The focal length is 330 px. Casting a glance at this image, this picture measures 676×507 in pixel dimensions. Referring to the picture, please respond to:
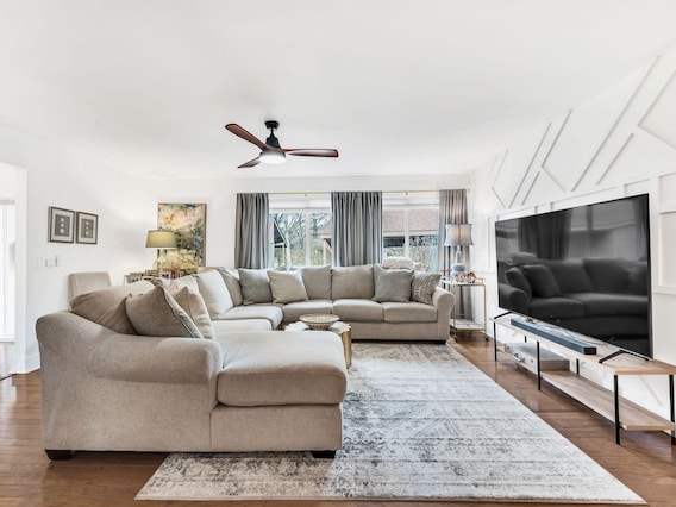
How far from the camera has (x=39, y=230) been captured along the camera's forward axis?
10.9 feet

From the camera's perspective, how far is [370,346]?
397cm

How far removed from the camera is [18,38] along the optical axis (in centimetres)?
178

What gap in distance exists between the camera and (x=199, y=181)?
5.31m

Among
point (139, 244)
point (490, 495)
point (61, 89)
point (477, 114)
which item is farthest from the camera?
point (139, 244)

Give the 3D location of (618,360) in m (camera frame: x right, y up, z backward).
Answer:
(1.75, -0.67, -2.16)

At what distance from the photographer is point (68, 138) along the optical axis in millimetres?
3383

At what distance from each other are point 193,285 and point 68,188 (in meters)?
2.13

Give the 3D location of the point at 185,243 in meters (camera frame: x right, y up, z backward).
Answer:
(-2.48, 0.16, -5.25)

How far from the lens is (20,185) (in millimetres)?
3221

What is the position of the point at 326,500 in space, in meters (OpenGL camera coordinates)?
(-0.06, -1.14, -1.53)

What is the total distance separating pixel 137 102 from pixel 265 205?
2.73 metres

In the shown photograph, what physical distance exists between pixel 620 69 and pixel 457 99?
1019mm

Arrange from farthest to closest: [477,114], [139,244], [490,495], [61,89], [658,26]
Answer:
[139,244] → [477,114] → [61,89] → [658,26] → [490,495]

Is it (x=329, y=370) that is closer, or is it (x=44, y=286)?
(x=329, y=370)

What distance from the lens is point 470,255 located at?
5.12 meters

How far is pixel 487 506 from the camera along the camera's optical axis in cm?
152

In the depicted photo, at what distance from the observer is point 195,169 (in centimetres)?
469

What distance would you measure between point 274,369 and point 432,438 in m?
1.07

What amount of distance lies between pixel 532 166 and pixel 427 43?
215cm

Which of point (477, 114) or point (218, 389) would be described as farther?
point (477, 114)

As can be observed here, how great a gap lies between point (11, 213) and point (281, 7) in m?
4.81

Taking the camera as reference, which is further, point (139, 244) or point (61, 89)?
point (139, 244)
